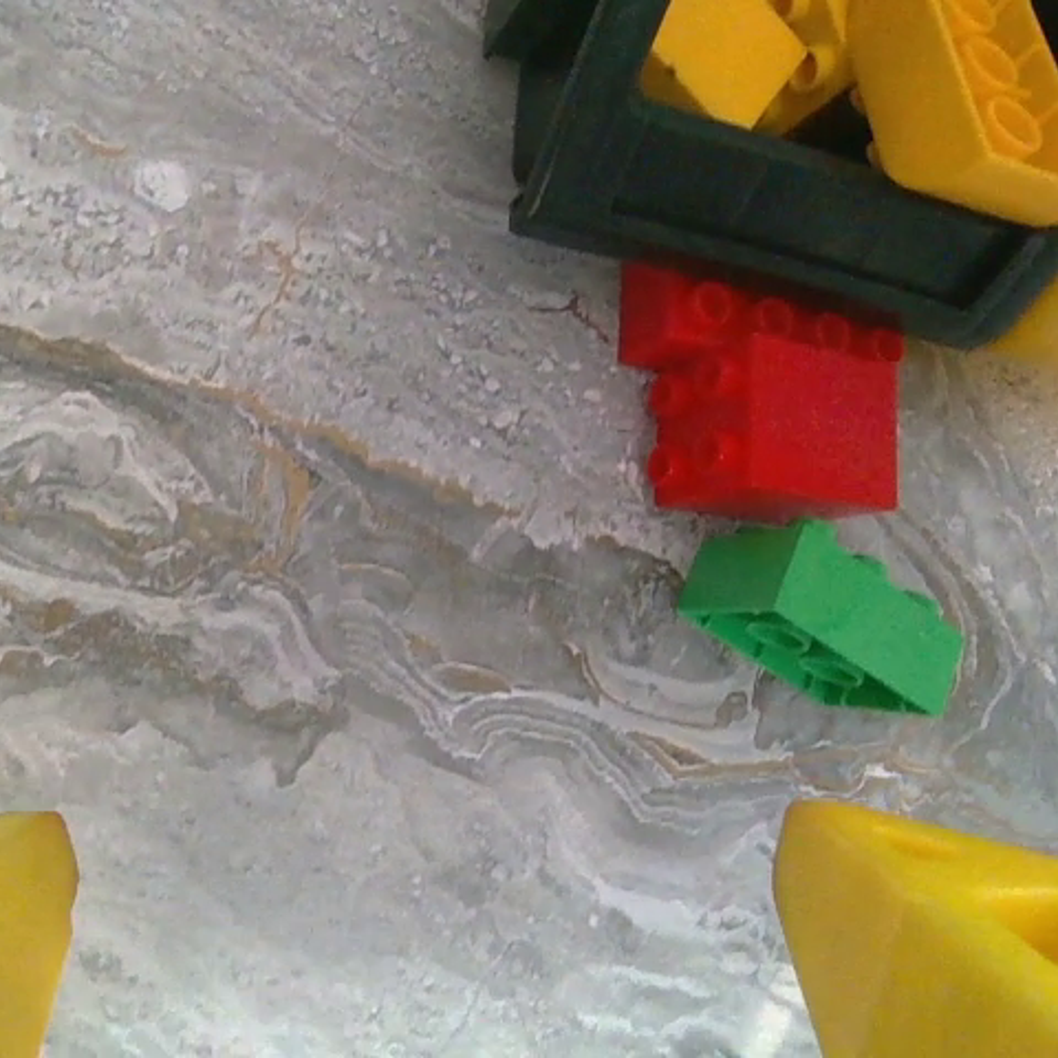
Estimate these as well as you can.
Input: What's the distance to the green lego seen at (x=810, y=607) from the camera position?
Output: ~169 millimetres
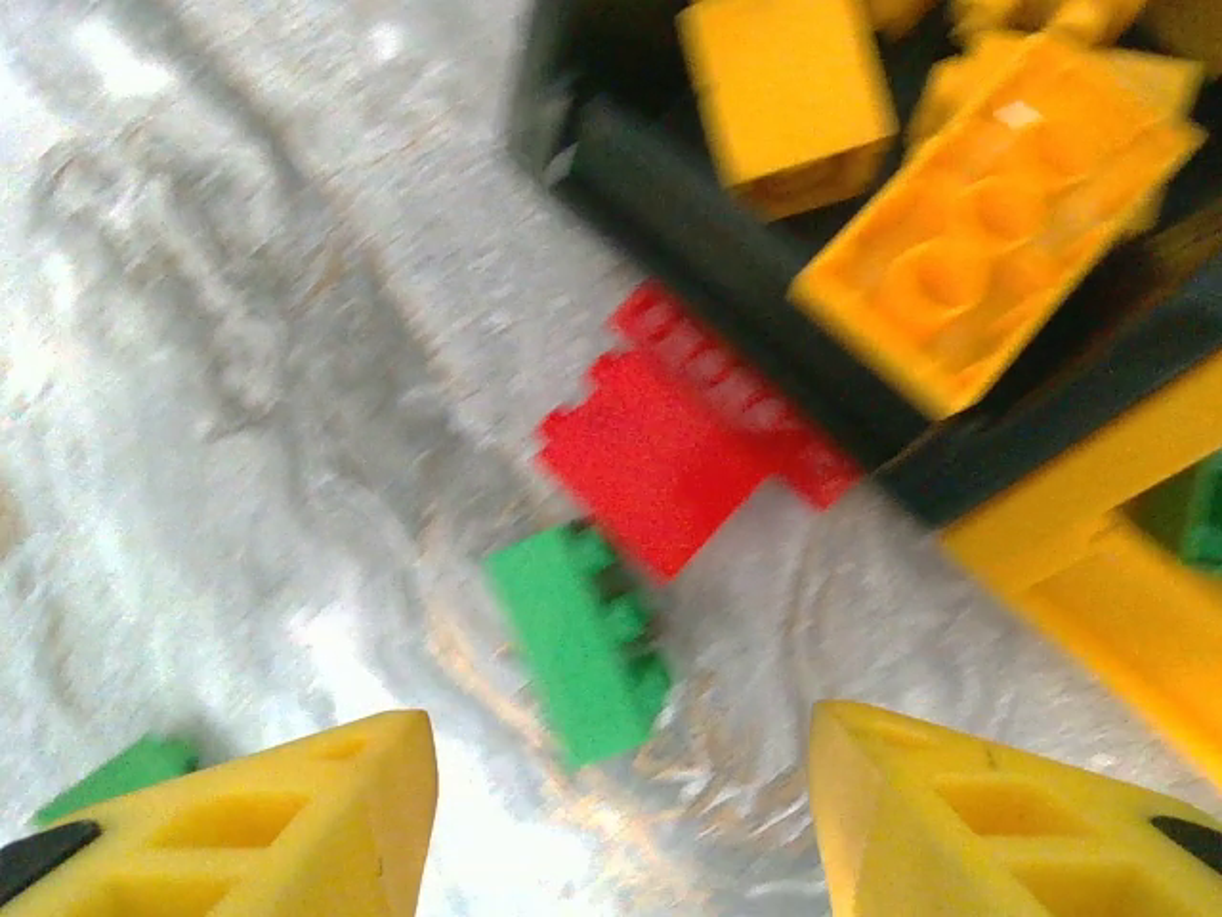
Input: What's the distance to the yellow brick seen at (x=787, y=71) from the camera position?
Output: ~146 millimetres
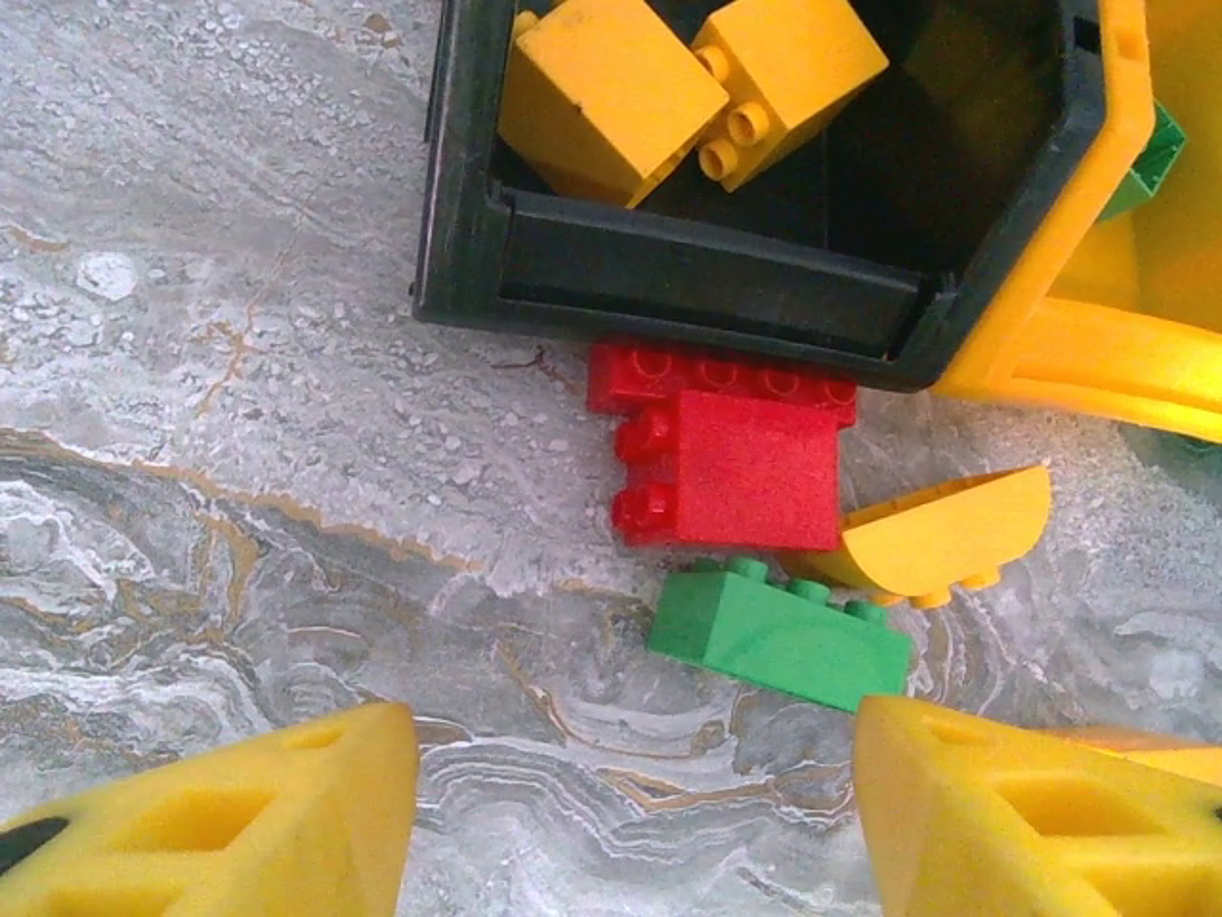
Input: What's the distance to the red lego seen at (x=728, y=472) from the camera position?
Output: ~156 millimetres
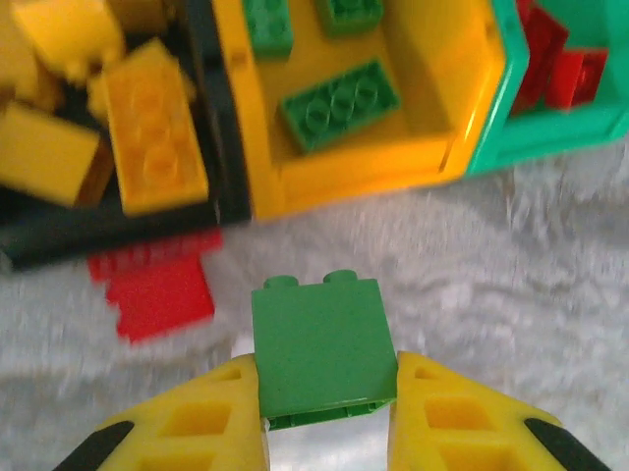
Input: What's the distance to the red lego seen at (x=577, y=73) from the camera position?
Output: ~210 millimetres
